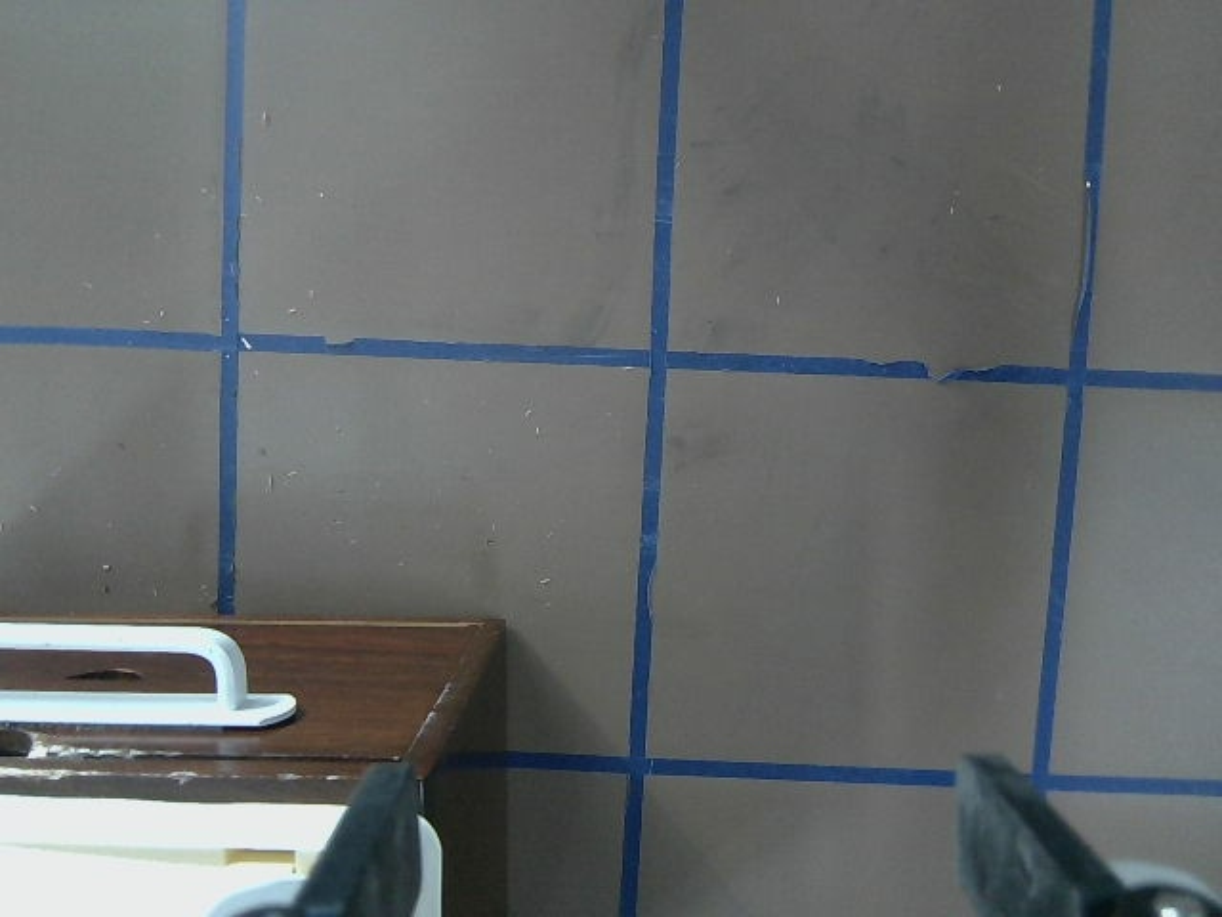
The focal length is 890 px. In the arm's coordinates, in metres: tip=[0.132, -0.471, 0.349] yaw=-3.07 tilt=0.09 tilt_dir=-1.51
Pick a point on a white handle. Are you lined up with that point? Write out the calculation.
White handle: pixel (226, 707)
Spot straight below the gripper: (641, 550)
Error right in the picture: about -0.185 m
Error up in the picture: about -0.049 m
Picture right, in the arm's axes = (cos(yaw), sin(yaw)) = (cos(-3.07), sin(-3.07)) = (-0.997, -0.072)
Picture up, in the arm's axes = (-sin(yaw), cos(yaw)) = (0.072, -0.997)
Move = error right * picture right + error up * picture up = -0.185 * (-0.997, -0.072) + (-0.049) * (0.072, -0.997) = (0.181, 0.062) m
Target = tip + move = (0.132, -0.471) + (0.181, 0.062) = (0.313, -0.409) m
Length of the move = sqrt(0.181^2 + 0.062^2) = 0.191 m
Lined up (within 0.02 m)? 0.191 >= 0.02, so no
